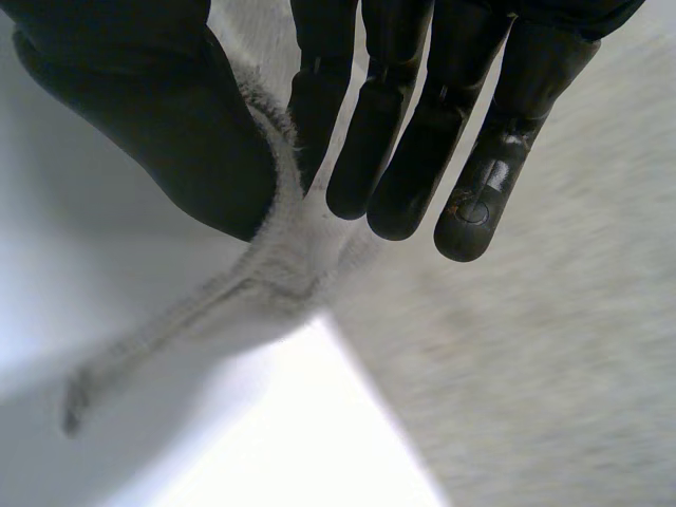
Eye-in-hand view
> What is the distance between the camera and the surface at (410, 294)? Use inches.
22.7 inches
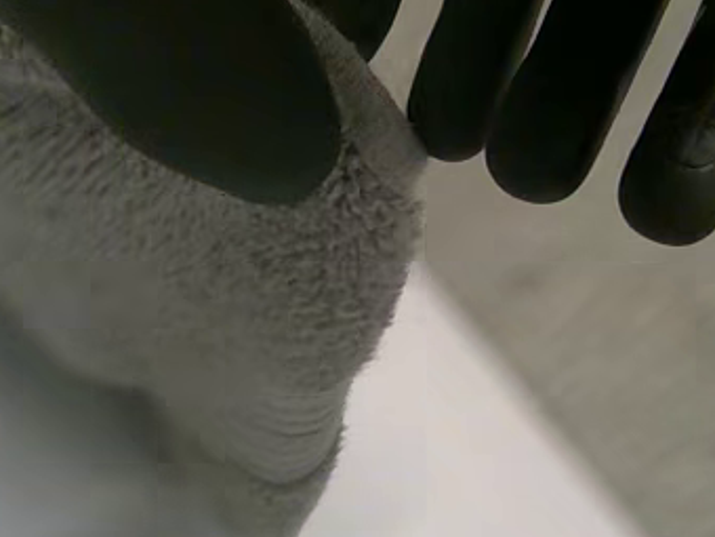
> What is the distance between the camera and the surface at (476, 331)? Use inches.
28.0 inches
